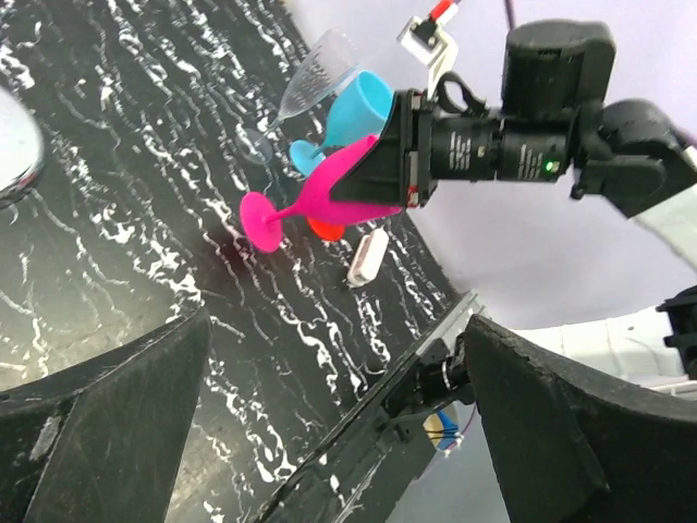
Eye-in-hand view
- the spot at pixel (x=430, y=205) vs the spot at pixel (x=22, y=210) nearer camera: the spot at pixel (x=22, y=210)
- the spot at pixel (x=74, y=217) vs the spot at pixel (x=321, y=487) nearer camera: the spot at pixel (x=74, y=217)
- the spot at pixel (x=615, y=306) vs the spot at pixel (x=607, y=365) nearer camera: the spot at pixel (x=607, y=365)
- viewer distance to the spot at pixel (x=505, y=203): 78.3 cm
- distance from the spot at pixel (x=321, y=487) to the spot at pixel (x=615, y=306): 58.9 cm
